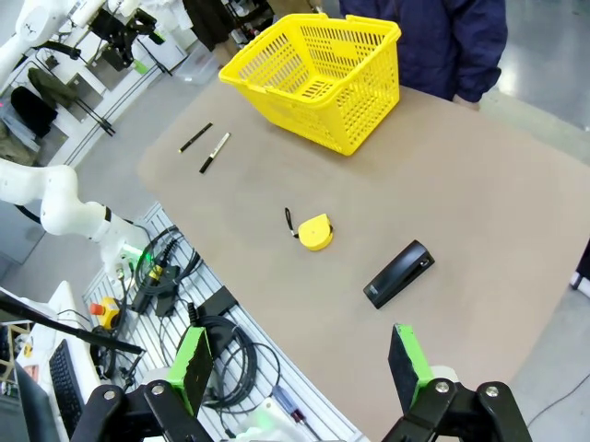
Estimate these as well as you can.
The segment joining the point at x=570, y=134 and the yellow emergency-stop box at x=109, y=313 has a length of 2.214 m.
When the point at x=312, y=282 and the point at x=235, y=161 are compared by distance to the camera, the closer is the point at x=312, y=282.
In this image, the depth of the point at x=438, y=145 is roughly 0.592 m.
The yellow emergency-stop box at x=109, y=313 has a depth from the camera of 0.897 m.
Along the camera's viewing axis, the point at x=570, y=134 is 1.298 m out.
